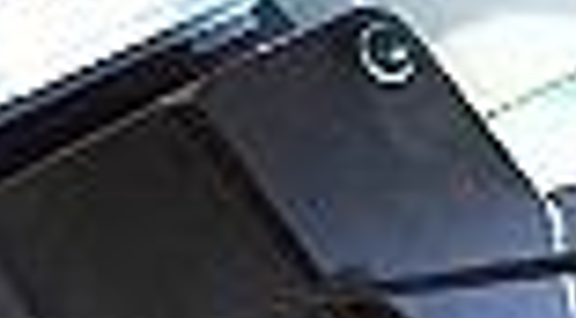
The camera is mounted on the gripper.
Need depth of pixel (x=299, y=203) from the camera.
513mm.
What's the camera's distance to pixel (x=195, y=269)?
492mm.
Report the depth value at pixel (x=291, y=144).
532mm.
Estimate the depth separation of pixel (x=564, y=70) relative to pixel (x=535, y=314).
93mm.
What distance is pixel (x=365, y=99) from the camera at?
576mm.
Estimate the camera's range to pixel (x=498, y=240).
573mm.
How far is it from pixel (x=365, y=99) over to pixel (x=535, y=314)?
227mm.
